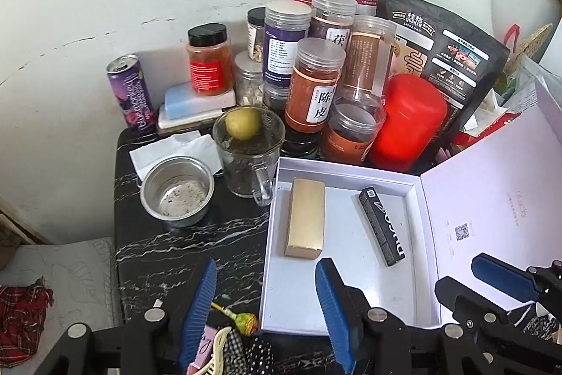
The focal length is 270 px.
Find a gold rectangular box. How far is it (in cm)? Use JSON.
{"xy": [305, 217], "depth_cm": 33.6}
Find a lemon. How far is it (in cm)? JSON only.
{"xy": [243, 124], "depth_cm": 40.7}
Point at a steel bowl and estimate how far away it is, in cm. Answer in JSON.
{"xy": [178, 190], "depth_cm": 39.1}
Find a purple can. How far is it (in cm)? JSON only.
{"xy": [131, 93], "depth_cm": 36.7}
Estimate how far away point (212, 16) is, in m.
0.349
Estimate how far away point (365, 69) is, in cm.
29.5
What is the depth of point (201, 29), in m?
0.337
